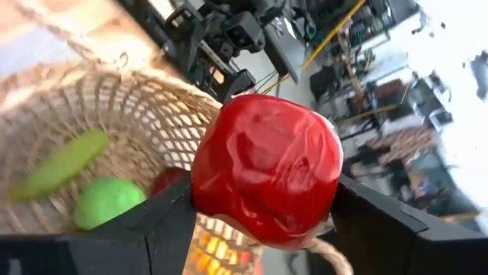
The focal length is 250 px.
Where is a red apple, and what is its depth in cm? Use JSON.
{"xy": [265, 172], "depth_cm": 8.3}
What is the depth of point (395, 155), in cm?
395.3
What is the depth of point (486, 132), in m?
3.34
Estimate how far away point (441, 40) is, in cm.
383.6
